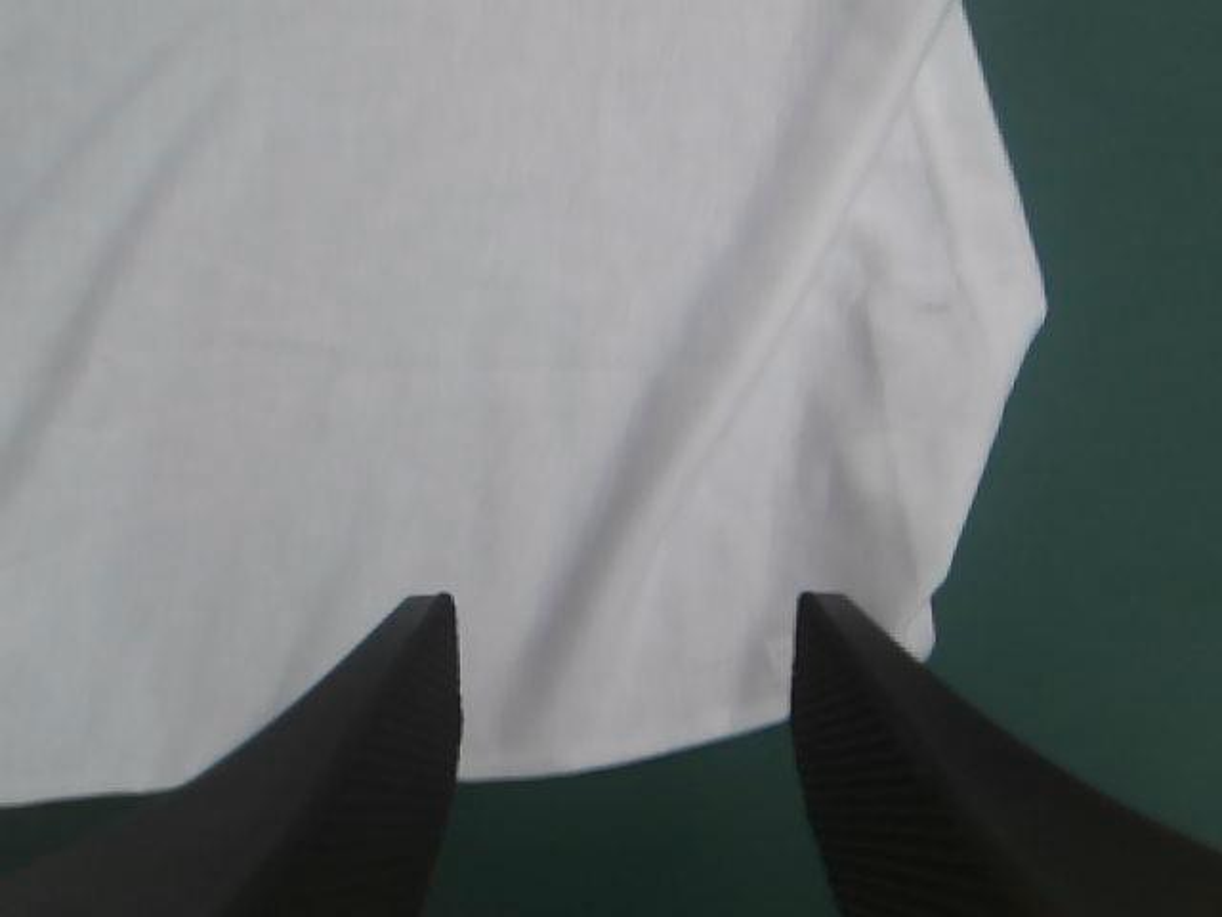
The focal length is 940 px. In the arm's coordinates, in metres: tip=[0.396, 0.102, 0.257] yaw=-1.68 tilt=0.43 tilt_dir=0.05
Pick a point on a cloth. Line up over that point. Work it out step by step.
Cloth: at (608, 323)
Where the gripper would land: (647, 549)
Error right in the image ≈ -0.015 m
Error up in the image ≈ 0.072 m
Image right, in the arm's axes = (cos(yaw), sin(yaw)) = (cos(-1.68), sin(-1.68)) = (-0.109, -0.994)
Image up, in the arm's axes = (-sin(yaw), cos(yaw)) = (0.994, -0.109)
Move = error right × image right + error up × image up = -0.015 × (-0.109, -0.994) + 0.072 × (0.994, -0.109) = (0.073, 0.007) m
Goal = tip + move = (0.396, 0.102) + (0.073, 0.007) = (0.469, 0.109) m
Distance to move = √(0.073² + 0.007²) = 0.073 m
Lined up before moving (within 0.02 m)? 0.073 ≥ 0.02, so no
